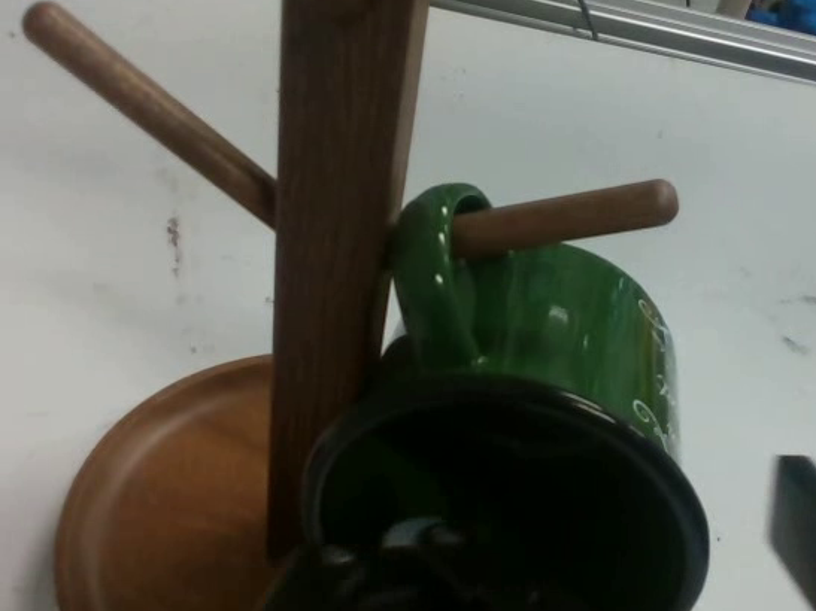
Camera-to-low peg @ x=560, y=218 range in inches? Answer: 7 inches.
Please tell me how long the low peg @ x=560, y=218 is. I need it in inches. Answer: 2 inches.
